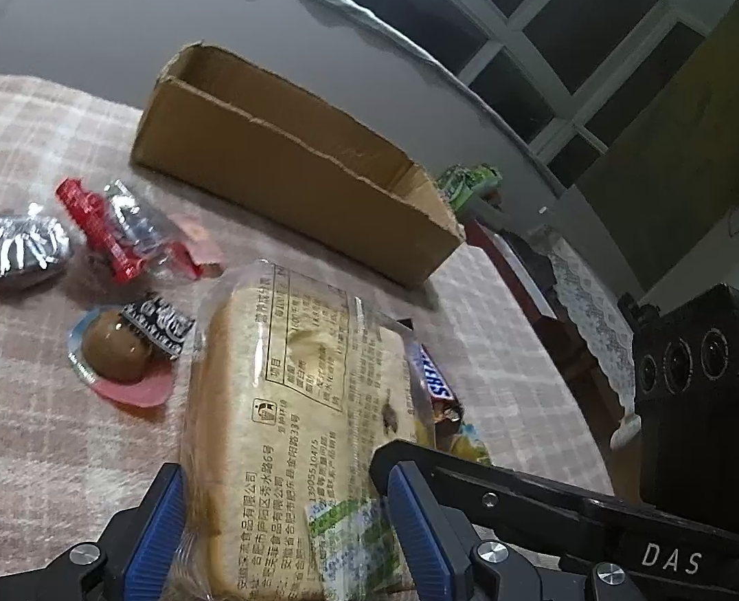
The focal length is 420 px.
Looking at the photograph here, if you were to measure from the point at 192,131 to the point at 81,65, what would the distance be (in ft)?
1.84

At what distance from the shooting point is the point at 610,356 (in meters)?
1.16

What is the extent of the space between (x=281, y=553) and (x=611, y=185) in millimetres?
1517

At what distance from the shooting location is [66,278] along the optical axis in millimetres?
151

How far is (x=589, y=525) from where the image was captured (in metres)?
0.09

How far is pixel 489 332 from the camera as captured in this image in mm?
428

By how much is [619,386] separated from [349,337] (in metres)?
1.26

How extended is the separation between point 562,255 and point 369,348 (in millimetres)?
1370

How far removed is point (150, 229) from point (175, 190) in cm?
11.1

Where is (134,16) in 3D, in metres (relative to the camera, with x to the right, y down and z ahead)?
(-0.351, -0.497, 0.509)

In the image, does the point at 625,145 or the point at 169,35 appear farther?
the point at 625,145

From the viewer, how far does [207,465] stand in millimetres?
96

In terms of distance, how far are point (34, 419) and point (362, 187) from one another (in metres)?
0.23

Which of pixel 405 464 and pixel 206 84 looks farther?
pixel 206 84

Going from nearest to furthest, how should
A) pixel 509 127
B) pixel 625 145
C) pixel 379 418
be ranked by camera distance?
1. pixel 379 418
2. pixel 509 127
3. pixel 625 145

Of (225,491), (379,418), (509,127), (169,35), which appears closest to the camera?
(225,491)

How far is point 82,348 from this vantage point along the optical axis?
133 millimetres

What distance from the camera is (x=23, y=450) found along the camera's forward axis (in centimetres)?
9.5

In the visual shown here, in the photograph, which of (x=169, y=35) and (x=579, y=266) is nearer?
(x=169, y=35)

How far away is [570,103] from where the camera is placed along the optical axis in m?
1.96

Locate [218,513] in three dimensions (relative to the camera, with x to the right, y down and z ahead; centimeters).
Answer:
(-3.6, 5.1, 8.8)

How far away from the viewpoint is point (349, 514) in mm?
112

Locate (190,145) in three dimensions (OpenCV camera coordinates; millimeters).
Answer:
(-107, -102, 239)
